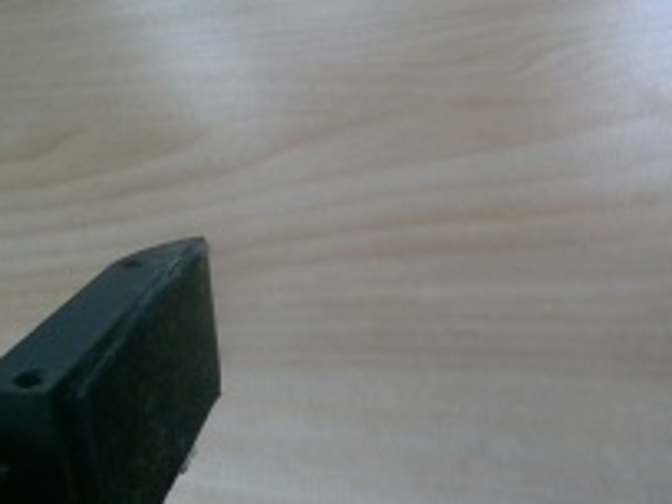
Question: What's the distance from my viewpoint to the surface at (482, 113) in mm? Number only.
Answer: 194

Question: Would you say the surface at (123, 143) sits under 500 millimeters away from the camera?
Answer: yes

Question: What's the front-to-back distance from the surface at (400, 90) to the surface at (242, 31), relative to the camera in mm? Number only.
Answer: 50

